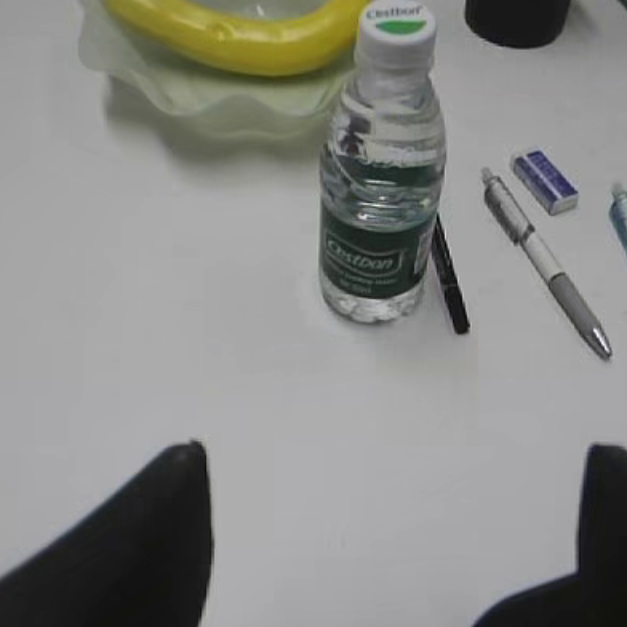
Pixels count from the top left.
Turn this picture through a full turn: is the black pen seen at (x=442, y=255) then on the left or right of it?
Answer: right
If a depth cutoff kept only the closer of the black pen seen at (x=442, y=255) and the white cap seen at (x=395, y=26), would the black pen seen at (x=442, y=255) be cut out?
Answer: yes
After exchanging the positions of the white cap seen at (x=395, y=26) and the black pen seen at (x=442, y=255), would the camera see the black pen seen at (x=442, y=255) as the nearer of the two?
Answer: yes
